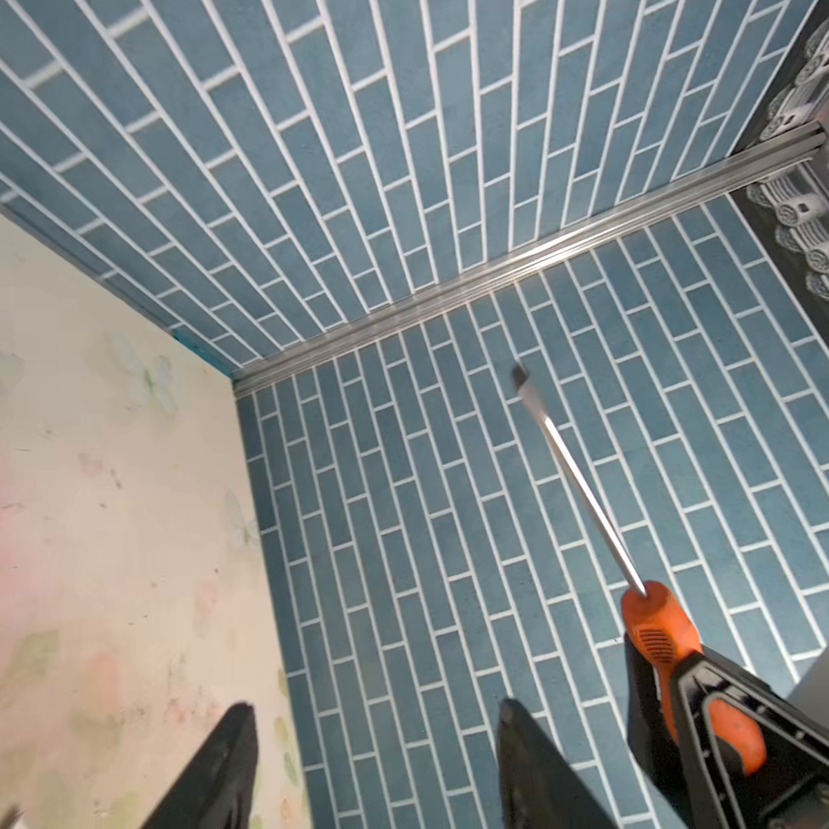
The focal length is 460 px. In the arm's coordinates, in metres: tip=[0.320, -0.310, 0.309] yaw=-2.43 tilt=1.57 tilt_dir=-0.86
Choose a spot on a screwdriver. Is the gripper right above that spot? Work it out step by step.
Screwdriver: pixel (660, 629)
Where the gripper would land: left of the image
Gap right in the image ≈ 0.081 m
Gap up in the image ≈ 0.065 m
Image right, in the arm's axes = (cos(yaw), sin(yaw)) = (cos(-2.43), sin(-2.43)) = (-0.757, -0.653)
Image up, in the arm's axes = (-sin(yaw), cos(yaw)) = (0.653, -0.757)
Move = gap right × image right + gap up × image up = 0.081 × (-0.757, -0.653) + 0.065 × (0.653, -0.757) = (-0.019, -0.102) m
Goal = tip + move = (0.320, -0.310) + (-0.019, -0.102) = (0.301, -0.412) m
Distance to move = √((-0.019)² + (-0.102)²) = 0.104 m
Lined up (within 0.02 m)? 0.104 ≥ 0.02, so no
